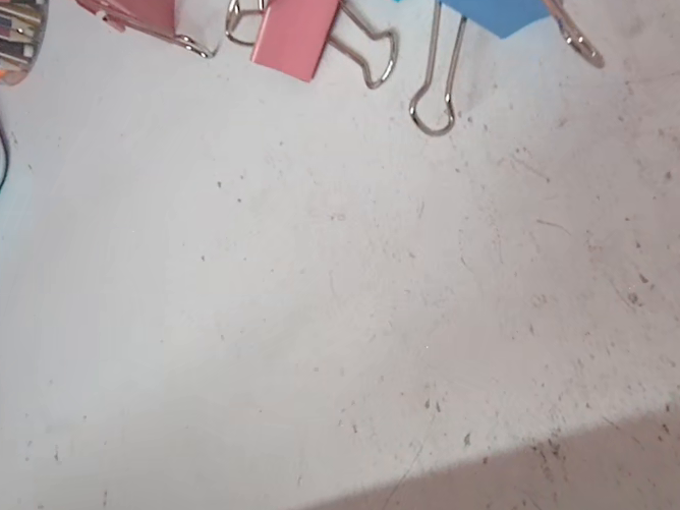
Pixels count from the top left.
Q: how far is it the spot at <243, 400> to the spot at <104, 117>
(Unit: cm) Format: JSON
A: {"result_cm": 19.2}
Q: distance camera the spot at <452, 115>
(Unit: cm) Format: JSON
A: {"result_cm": 24.7}
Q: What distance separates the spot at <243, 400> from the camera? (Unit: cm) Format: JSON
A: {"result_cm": 31.9}
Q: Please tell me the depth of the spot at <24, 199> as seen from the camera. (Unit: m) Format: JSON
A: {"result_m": 0.493}
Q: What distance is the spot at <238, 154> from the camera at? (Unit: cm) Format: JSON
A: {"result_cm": 33.6}
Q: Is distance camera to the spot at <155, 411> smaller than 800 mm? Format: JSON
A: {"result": true}
